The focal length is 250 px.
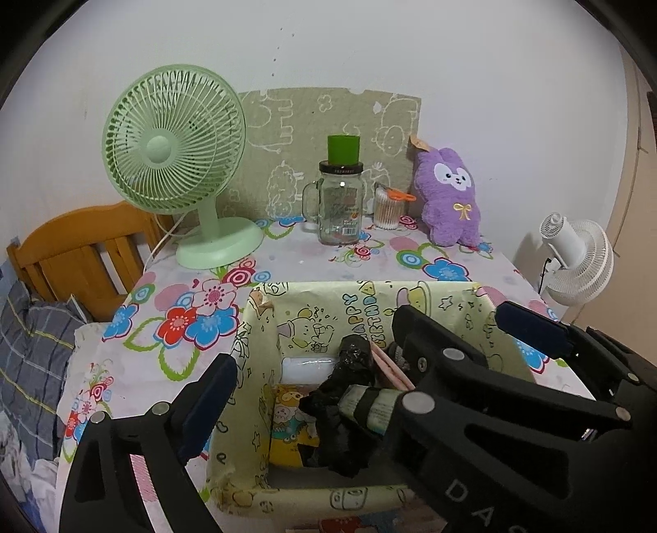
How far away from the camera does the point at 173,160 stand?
23.6 centimetres

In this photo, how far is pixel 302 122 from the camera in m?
0.42

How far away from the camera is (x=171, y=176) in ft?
0.83

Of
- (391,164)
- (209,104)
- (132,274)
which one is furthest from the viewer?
(132,274)

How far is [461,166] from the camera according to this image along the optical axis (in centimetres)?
44.3

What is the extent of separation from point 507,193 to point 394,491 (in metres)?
0.74

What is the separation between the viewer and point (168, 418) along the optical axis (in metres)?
0.06

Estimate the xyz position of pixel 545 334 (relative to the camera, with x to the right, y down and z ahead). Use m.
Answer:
(0.116, 0.026, 0.099)

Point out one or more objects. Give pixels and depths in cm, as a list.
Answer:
- box (329, 294): 19.3 cm
- yellow cartoon-printed packet (292, 427): 16.4 cm

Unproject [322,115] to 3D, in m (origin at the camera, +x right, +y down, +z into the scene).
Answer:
(-0.018, -0.337, 0.415)

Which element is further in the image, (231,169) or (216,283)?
(216,283)

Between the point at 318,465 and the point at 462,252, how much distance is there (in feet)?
1.43

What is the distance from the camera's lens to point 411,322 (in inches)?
4.02

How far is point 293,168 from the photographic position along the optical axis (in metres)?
0.48

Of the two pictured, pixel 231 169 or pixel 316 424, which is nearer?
pixel 316 424

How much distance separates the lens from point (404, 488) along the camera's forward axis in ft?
0.27

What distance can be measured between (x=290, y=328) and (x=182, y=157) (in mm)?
244

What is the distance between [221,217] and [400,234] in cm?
39.3
